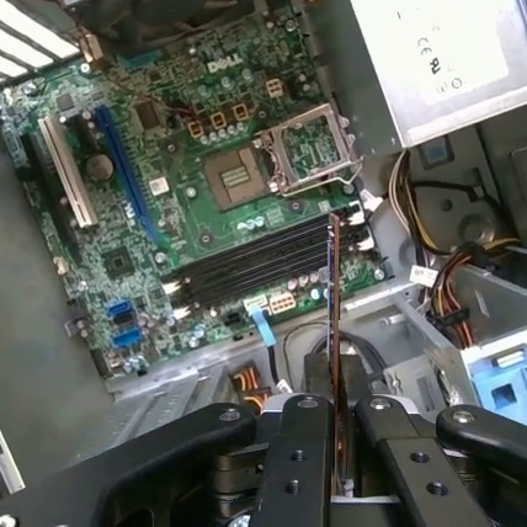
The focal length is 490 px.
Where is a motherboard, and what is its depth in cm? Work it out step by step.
Pixel: (184, 170)
Edge pixels: (45, 239), (348, 134)
Apparent span = sqrt((348 - 45)^2 + (239 - 134)^2) = 321 px
Actual span: about 24.7 cm
Depth = focal length * actual span / apparent span = 490 * 24.7 / 321 = 37.7 cm
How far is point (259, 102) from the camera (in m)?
0.371
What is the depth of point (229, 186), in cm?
37.6
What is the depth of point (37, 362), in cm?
32.1
